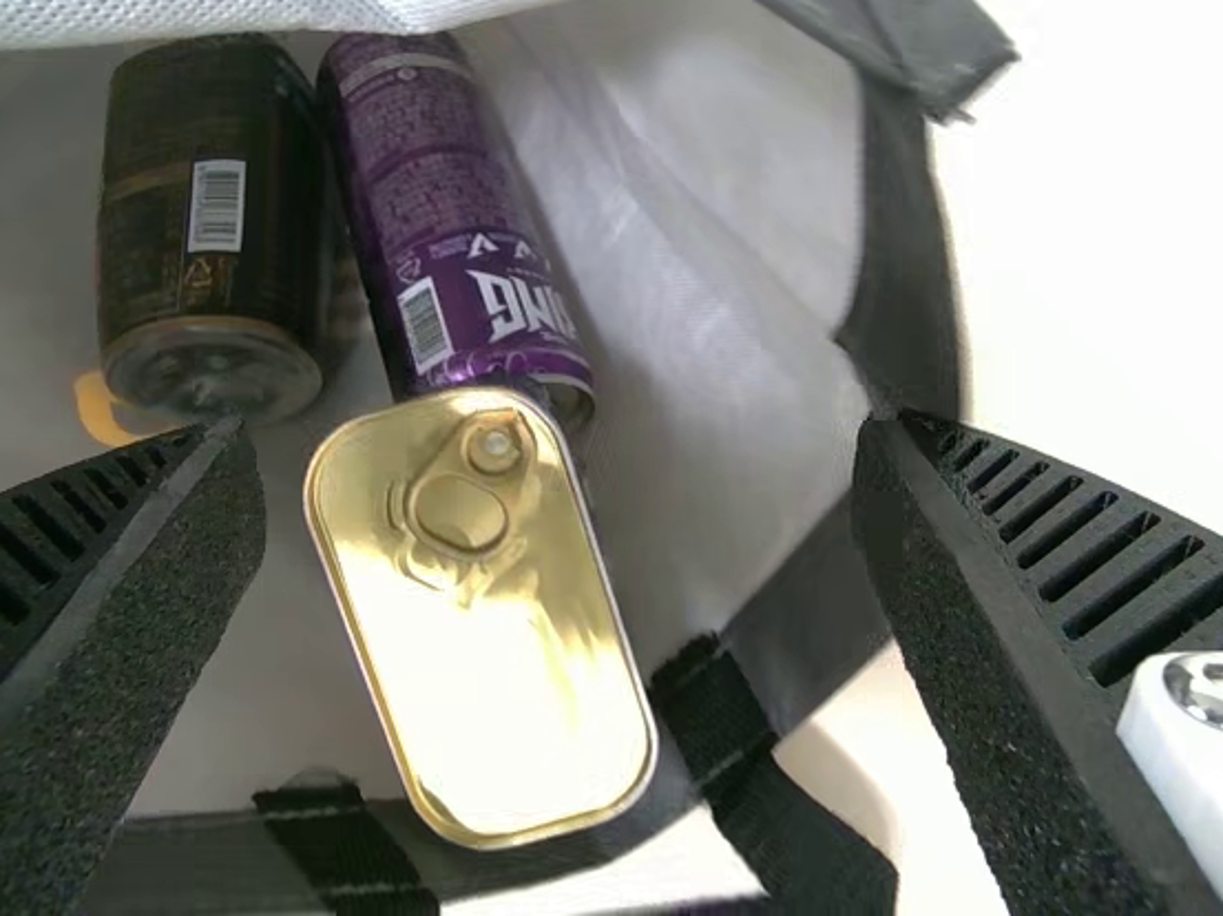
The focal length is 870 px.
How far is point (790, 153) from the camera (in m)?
0.306
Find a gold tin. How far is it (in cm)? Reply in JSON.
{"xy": [498, 653], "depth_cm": 18.6}
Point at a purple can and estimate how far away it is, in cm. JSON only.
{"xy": [432, 211], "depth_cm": 25.4}
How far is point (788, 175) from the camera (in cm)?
30.4
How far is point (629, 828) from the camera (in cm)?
21.9
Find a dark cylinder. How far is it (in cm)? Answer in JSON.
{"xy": [211, 220], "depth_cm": 25.9}
